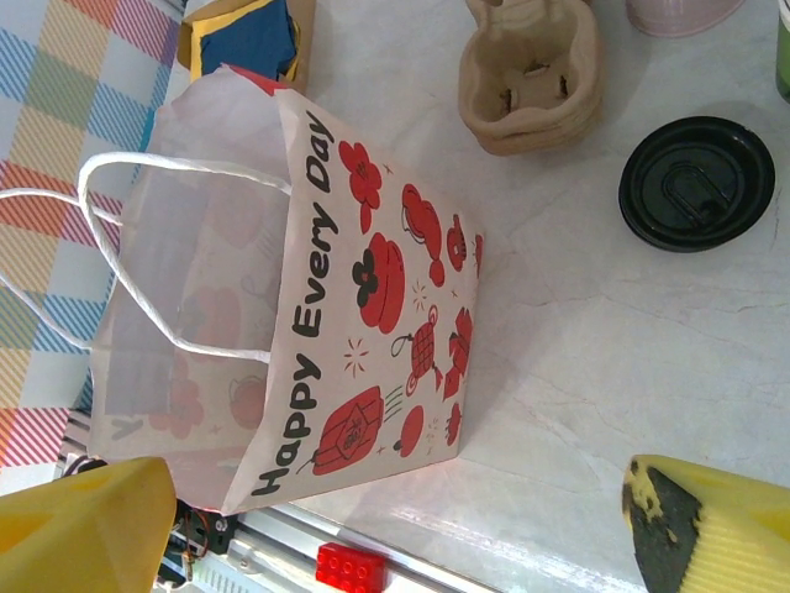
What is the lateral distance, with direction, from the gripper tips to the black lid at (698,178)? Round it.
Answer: Right by 22 centimetres.
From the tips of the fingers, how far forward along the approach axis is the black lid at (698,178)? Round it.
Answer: 28 centimetres.
